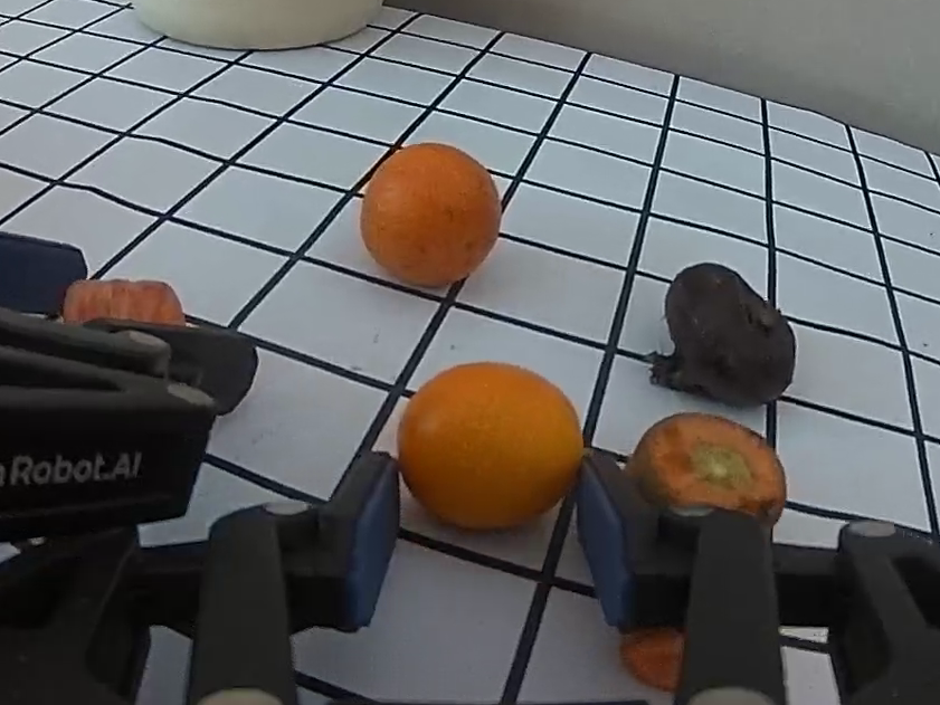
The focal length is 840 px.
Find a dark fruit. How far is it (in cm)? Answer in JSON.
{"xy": [730, 337], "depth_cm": 20.4}
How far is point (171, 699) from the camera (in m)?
0.12
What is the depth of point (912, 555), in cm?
8.0
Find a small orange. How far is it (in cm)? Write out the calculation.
Position in the image: (487, 438)
Edges: (398, 446), (584, 446)
Apparent size = 584 − 398 = 186 px
Actual size ≈ 3.3 cm
Distance from the camera = focal length × actual size ÷ apparent size = 840 × 3.3 ÷ 186 = 14.9 cm
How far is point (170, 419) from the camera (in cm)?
10.2
